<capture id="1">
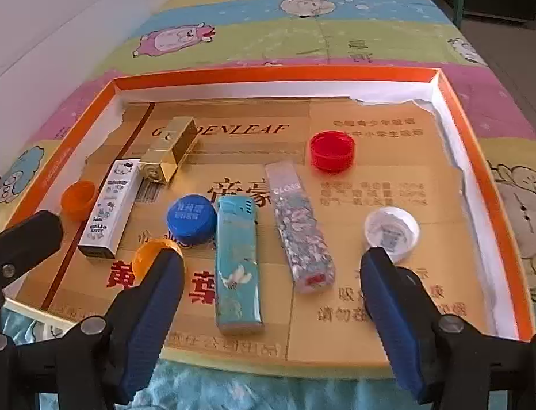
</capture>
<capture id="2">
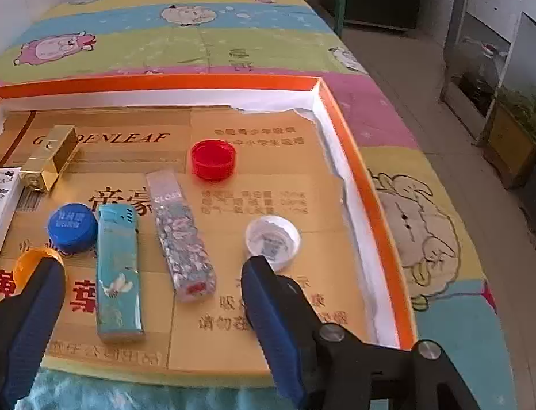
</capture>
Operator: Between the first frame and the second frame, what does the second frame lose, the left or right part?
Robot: Left
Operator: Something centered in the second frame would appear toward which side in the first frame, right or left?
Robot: Right
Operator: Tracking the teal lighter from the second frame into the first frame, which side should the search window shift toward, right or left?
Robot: Right
